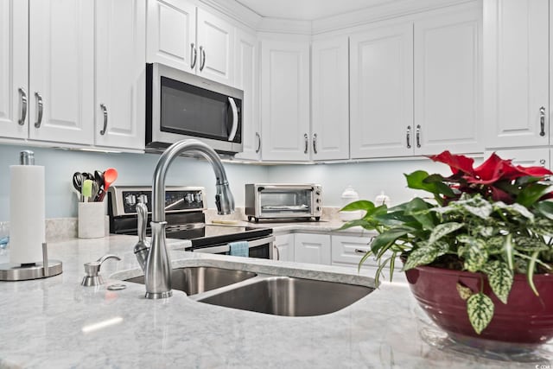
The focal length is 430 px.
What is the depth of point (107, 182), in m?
2.422
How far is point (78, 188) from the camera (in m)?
2.373
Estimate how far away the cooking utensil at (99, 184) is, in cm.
242.2
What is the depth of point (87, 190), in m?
2.324
